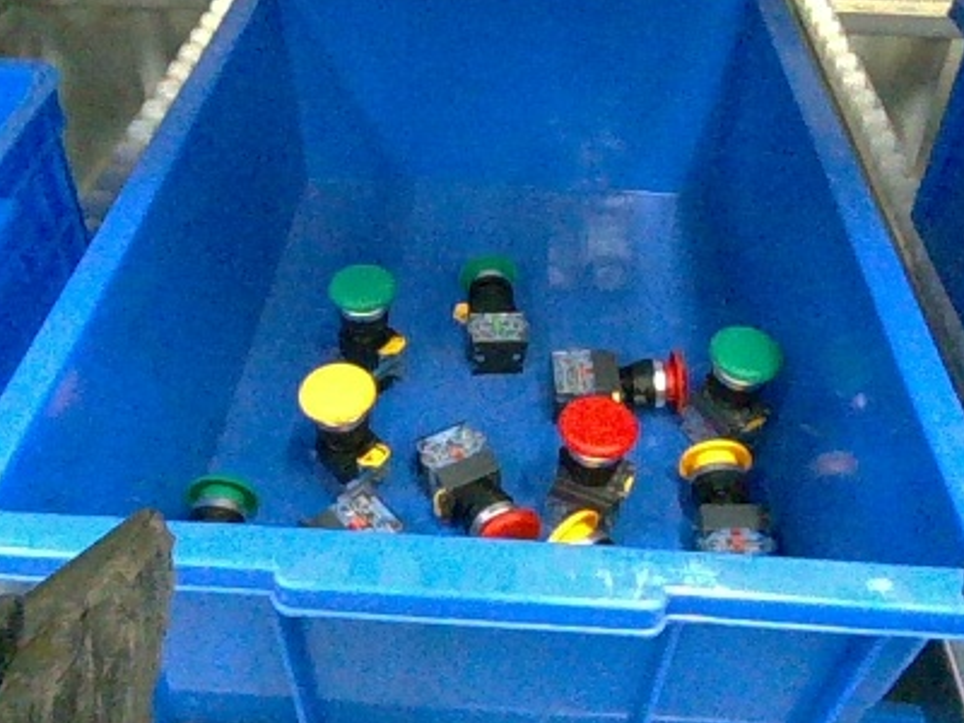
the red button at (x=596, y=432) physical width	39 millimetres
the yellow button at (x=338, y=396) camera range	515 millimetres
